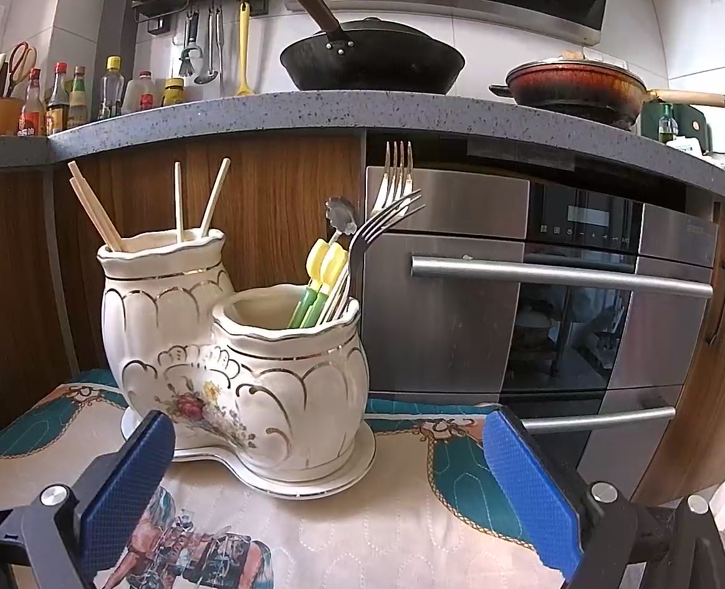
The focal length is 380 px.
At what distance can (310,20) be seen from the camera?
0.85 metres

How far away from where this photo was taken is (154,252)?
0.599ft

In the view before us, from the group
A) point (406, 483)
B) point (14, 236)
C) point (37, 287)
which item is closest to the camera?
point (406, 483)

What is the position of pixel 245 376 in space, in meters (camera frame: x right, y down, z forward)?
(-0.057, 0.041, 0.180)

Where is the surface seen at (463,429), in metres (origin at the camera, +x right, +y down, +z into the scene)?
(0.082, 0.106, 0.286)

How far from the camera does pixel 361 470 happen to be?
0.709ft

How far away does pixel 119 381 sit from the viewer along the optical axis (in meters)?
0.20

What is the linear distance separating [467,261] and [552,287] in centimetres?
14.4

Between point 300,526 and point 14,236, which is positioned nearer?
point 300,526

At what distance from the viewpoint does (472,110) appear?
380 mm

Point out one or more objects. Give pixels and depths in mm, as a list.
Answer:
- steel oven (547, 305): 470 mm
- white ceramic double holder (229, 386): 185 mm
- red pan (576, 83): 559 mm
- quilted horse-print mat (391, 573): 162 mm

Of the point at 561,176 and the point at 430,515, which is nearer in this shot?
the point at 430,515

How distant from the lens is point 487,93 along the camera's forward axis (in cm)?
90.9

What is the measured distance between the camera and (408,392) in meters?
0.51

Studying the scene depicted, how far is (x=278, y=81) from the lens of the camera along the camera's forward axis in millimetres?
906

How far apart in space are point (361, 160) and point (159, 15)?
0.95 meters

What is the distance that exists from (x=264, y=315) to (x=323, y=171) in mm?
253

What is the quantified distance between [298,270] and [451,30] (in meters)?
0.87
